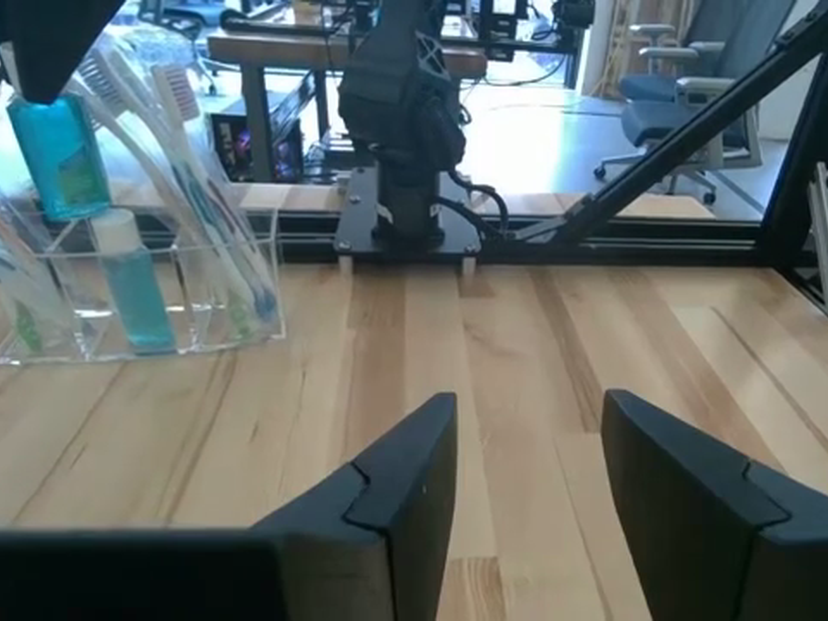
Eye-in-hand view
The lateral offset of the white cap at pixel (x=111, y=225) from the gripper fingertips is 231 millimetres to the left.
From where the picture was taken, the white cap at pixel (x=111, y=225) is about 326 millimetres away.
